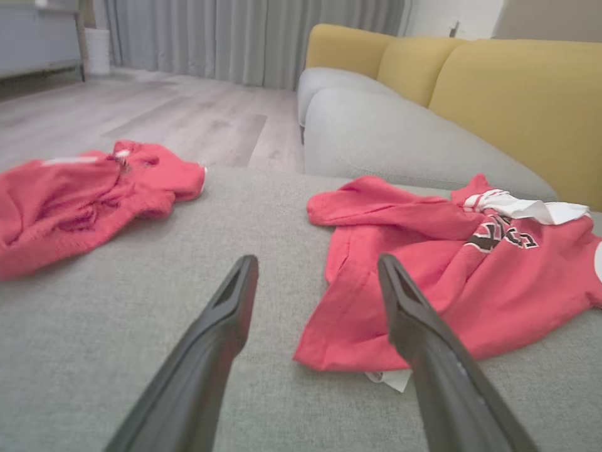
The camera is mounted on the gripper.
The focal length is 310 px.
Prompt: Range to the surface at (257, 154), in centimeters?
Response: Maybe 161.0cm.

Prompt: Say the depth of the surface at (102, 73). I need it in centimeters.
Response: Approximately 281.1cm.

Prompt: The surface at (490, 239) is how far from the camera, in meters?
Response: About 0.260m.

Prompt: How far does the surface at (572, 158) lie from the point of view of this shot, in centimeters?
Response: It's about 71.5cm away.

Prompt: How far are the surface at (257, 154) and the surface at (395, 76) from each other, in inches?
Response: Somewhere around 48.8in.

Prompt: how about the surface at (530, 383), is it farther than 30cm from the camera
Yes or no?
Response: No.

